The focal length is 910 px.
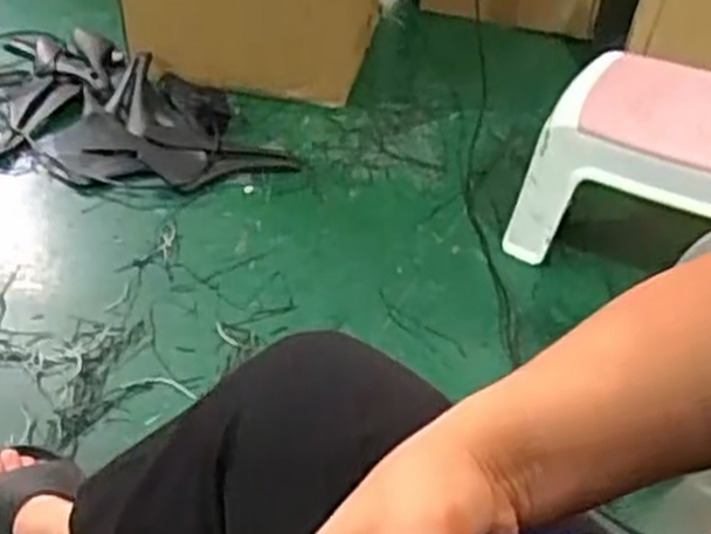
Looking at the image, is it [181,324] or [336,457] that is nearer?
[336,457]

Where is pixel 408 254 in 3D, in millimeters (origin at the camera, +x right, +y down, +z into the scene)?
(67, -15, 1186)

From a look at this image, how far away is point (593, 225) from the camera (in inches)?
48.32

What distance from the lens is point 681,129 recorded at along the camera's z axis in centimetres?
110.3

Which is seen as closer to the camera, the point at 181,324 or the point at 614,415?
the point at 614,415

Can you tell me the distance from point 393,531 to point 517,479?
0.243 ft

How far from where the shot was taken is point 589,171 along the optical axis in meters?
1.088

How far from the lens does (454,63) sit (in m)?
1.526

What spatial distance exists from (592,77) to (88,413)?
72.1 cm

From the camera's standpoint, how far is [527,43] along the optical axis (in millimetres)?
1573

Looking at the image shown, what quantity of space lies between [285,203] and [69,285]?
0.321 meters

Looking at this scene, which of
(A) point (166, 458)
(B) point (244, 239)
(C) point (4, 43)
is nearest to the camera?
(A) point (166, 458)

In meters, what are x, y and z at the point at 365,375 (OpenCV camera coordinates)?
(0.005, 0.061, 0.512)

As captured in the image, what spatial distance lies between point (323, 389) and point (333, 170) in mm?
835

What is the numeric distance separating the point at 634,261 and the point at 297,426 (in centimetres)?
81.5

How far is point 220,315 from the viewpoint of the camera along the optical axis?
110.1 centimetres

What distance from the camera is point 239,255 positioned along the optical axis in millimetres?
1181

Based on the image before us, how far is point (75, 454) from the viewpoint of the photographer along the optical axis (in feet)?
3.047

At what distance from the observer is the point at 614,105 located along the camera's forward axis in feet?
3.669

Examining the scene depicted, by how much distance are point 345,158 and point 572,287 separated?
38.5 centimetres

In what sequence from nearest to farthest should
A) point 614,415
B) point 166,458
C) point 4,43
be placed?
point 614,415 → point 166,458 → point 4,43

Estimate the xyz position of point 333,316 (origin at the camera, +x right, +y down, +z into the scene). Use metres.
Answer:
(-0.028, 0.062, 1.117)

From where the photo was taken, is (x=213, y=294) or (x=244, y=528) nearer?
(x=244, y=528)
